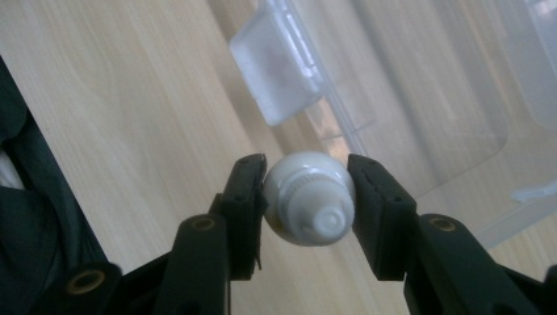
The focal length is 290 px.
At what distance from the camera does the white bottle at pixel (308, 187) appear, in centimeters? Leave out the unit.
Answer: 8.1
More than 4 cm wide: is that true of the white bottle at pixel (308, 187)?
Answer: Nope.
